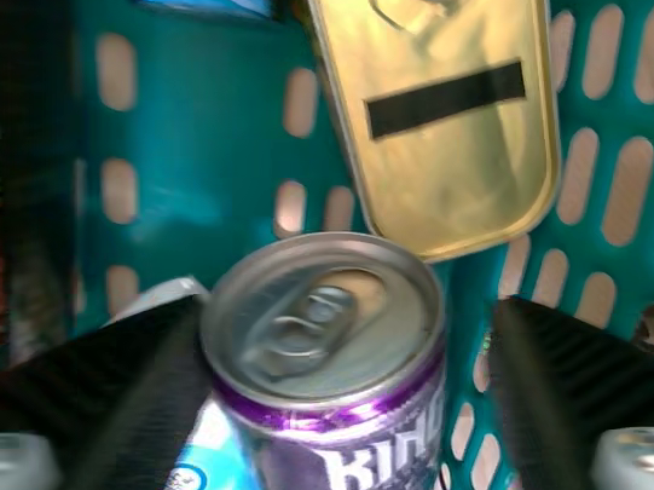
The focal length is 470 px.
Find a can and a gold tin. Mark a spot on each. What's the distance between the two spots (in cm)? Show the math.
Can: at (323, 340), depth ~ 10.0 cm
Gold tin: at (439, 75), depth ~ 11.7 cm
Difference across the image ~ 6.8 cm
Depth difference = 11.7 - 10.0 = 1.7 cm
Total distance = sqrt(difference across the image**2 + depth difference**2) = sqrt(6.8**2 + 1.7**2) = 7.0 cm
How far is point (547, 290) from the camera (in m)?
0.14
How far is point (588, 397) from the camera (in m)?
0.08
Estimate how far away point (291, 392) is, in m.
0.09
